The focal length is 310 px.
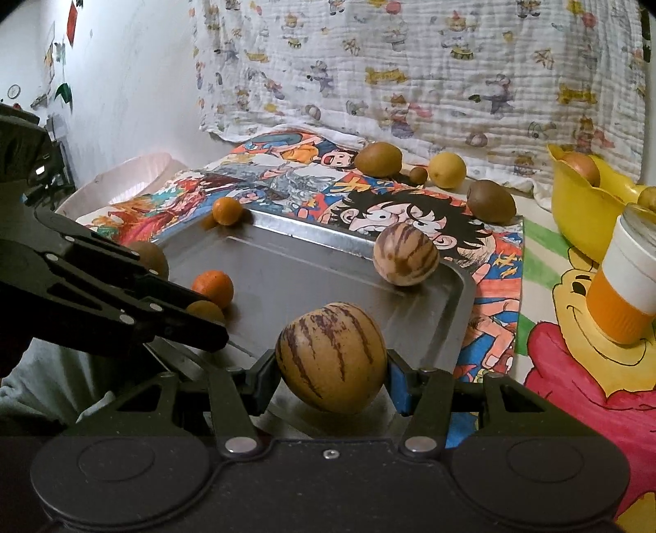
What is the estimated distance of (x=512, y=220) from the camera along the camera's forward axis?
34.3cm

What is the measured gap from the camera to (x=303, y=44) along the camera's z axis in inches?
17.83

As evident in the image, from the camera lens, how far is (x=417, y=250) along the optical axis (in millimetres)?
224

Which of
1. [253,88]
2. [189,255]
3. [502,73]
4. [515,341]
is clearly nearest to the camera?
[515,341]

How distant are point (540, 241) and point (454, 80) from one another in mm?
276

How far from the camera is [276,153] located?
1.754 ft

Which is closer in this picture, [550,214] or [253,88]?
[550,214]

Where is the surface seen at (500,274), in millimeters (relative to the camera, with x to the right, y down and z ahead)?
(158, -8, 257)

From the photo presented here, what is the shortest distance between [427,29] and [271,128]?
1.309ft

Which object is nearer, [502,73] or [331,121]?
[502,73]

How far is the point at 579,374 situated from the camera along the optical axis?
0.171 m

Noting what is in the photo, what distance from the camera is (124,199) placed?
1056 mm

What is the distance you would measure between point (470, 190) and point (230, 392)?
14.31 inches

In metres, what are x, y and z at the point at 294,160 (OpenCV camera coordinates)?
(-0.067, -0.217, 0.511)

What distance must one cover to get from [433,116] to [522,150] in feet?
0.506

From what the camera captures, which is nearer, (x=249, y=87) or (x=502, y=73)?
(x=502, y=73)

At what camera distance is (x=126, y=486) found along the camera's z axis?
3.6 cm

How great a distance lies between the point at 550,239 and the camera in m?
0.315

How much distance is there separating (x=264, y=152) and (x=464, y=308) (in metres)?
0.477

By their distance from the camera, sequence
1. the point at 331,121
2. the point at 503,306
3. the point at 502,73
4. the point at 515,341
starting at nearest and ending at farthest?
the point at 515,341, the point at 503,306, the point at 502,73, the point at 331,121

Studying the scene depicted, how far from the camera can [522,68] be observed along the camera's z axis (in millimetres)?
296

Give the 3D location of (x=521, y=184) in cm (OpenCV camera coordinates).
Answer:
(29.3, -15.2, 39.2)

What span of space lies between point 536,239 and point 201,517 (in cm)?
39.6
